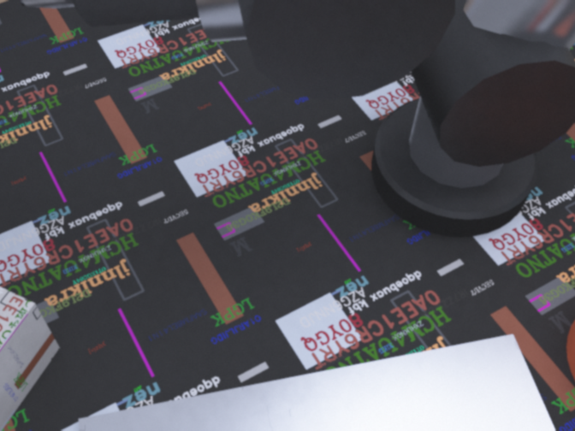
From where this photo was taken, how far away is the spot at <447, 84>, in mm? No need to be exact. Don't use digits.
=> five hundred seven millimetres
Depth of the spot at <449, 327> minus depth of the spot at <386, 71>, in mm? No need to be exact. Don't use digits.
=> one hundred eighty millimetres
How far is the spot at <423, 140> from me, looking through this camera, in mm? No need to be exact. Don't use digits.
=> six hundred four millimetres
